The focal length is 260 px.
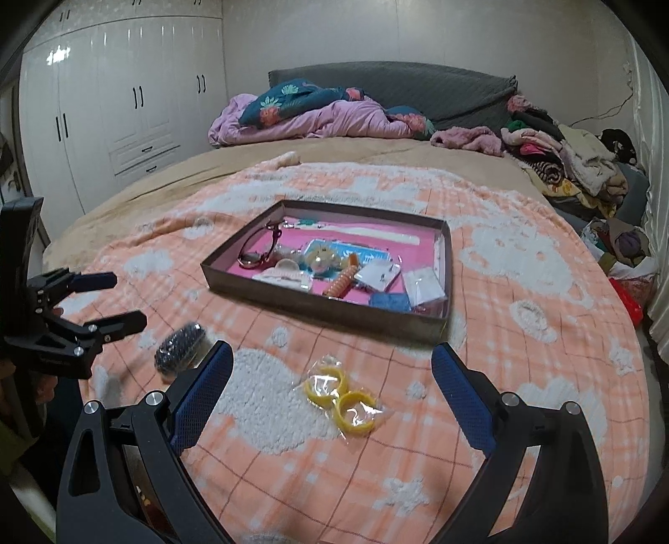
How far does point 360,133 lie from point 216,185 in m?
1.000

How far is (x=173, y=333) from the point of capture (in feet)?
0.782

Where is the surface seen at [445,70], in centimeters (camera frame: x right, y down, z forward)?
(88.7, -161.1, 138.8)

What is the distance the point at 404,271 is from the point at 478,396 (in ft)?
0.902

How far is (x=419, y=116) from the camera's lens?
1267 mm

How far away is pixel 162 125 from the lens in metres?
1.740

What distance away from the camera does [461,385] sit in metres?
0.084

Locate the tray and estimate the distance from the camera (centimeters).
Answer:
(334, 312), 26.2 centimeters

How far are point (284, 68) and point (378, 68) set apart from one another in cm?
100.8

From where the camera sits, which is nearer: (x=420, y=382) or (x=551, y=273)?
(x=420, y=382)

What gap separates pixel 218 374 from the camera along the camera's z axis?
0.317 feet

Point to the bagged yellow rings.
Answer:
(340, 398)

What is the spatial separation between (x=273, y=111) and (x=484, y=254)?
148.9cm

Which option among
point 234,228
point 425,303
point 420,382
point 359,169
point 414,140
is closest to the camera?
point 420,382

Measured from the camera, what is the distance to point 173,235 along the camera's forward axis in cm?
46.7

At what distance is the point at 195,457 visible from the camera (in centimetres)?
15.9

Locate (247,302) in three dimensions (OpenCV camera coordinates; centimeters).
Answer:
(-10.4, 3.4, 30.1)

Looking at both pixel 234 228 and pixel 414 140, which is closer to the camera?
pixel 234 228

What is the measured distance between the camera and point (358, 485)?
14.5 centimetres
